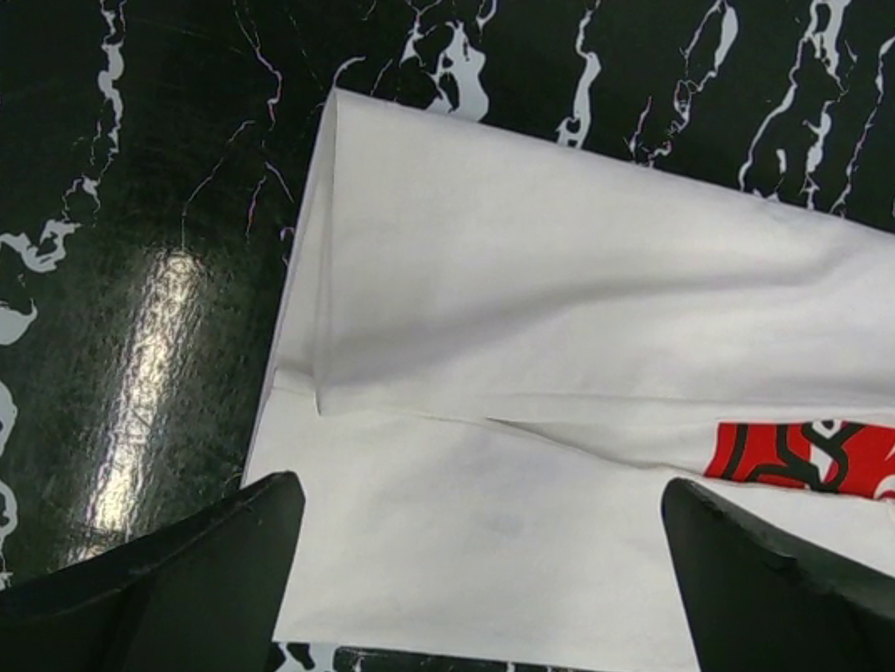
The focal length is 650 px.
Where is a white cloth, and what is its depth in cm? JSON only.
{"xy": [493, 280], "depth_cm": 28.7}
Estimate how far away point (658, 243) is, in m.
0.305
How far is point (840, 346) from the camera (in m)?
0.343
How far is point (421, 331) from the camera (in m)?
0.282
